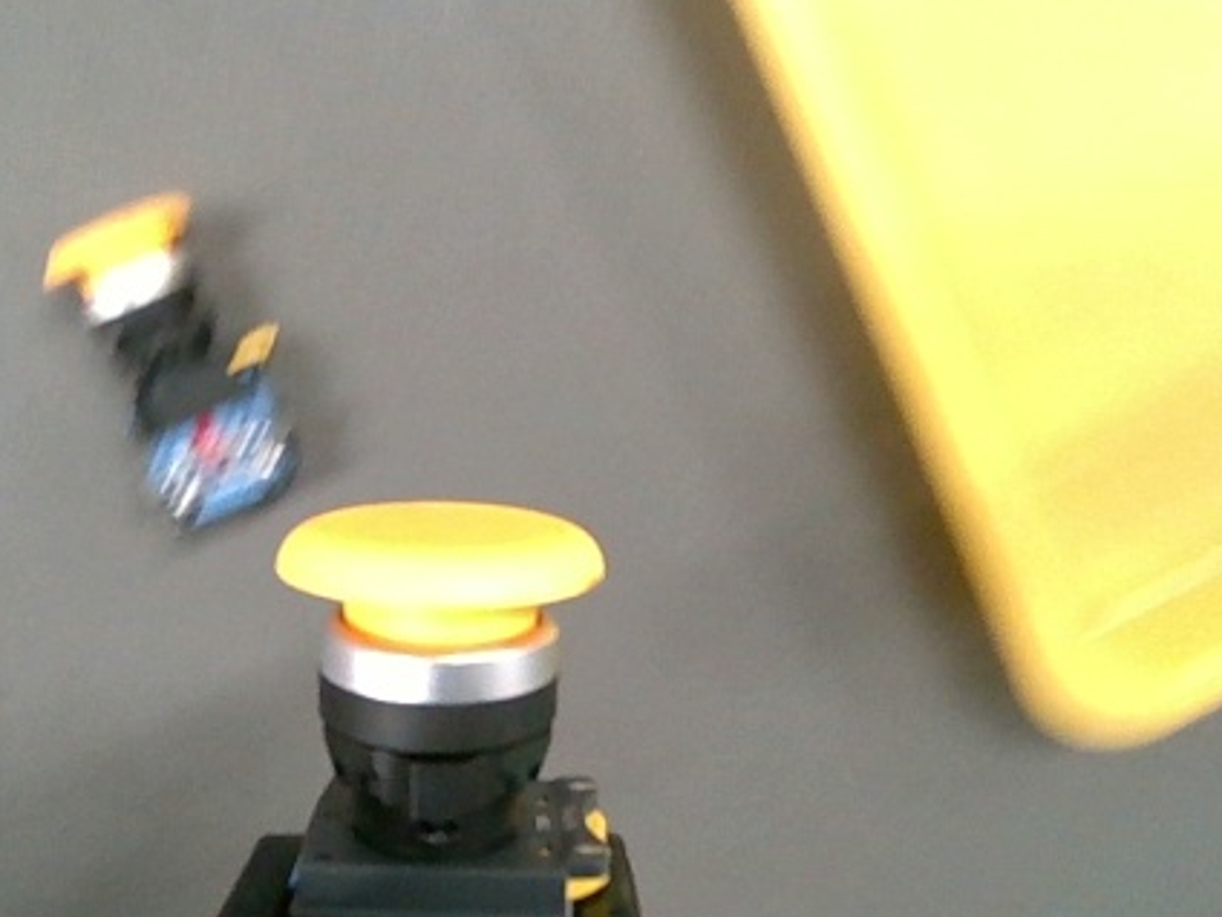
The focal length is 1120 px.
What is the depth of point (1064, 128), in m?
0.32
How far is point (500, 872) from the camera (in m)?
0.13
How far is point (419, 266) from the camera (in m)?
0.31
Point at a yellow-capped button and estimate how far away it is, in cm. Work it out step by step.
Pixel: (427, 575)
Edges: (281, 576), (603, 576)
Size in the image = 603 - 281 = 322 px
Real size ~ 3.9 cm
Depth = focal length * real size / size in the image = 1120 * 3.9 / 322 = 13.6 cm
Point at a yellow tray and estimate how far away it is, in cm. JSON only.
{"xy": [1079, 61], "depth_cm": 31.1}
